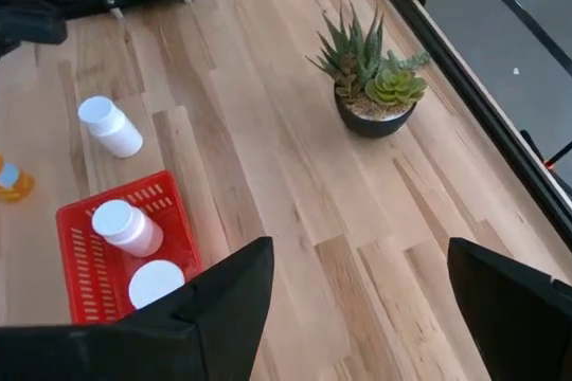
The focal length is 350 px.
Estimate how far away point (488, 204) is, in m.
0.42
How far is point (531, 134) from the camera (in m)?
1.53
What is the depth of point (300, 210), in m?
0.41
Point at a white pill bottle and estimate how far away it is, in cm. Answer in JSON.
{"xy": [110, 125], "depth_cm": 37.5}
